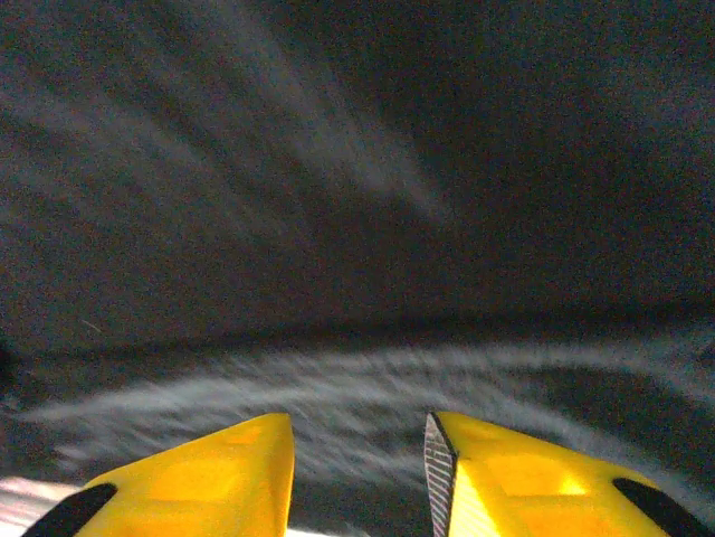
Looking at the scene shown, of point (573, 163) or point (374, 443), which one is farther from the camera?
point (374, 443)

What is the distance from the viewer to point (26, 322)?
246 millimetres

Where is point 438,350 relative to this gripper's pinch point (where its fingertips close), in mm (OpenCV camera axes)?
(28, -8, 57)

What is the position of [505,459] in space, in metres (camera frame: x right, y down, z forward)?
(0.025, 0.030, 0.070)

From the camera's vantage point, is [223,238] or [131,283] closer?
[223,238]

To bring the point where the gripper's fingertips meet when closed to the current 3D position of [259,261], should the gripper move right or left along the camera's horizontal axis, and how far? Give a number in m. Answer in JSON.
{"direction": "left", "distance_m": 0.035}

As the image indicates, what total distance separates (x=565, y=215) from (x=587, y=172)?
12 mm

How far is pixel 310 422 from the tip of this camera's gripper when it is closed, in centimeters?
11.3

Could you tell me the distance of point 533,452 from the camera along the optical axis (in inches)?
2.77

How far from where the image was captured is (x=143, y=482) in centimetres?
6.3

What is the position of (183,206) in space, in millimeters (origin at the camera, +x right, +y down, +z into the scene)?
(-60, -23, 157)

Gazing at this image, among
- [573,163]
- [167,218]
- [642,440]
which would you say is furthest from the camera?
[167,218]

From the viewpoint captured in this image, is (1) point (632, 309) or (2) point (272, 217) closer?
(1) point (632, 309)

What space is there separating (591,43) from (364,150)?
58 mm

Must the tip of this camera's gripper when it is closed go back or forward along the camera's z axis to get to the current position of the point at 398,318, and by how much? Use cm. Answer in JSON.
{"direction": "forward", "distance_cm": 5.5}

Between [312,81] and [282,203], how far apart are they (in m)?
0.040

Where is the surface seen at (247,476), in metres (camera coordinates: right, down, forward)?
(-0.016, 0.031, 0.065)

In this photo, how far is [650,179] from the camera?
3.94 inches

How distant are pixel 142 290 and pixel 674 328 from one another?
0.192 m

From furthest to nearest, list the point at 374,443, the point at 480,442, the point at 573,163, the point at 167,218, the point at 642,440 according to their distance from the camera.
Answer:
the point at 374,443, the point at 167,218, the point at 642,440, the point at 573,163, the point at 480,442

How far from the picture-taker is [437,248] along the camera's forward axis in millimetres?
129

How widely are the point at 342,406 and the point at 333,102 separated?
0.122 meters

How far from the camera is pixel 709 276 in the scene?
0.349ft

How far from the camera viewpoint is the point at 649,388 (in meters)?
0.127

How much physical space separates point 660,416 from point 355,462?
0.407 ft

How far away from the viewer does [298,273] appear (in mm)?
154

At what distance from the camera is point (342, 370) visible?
173 mm
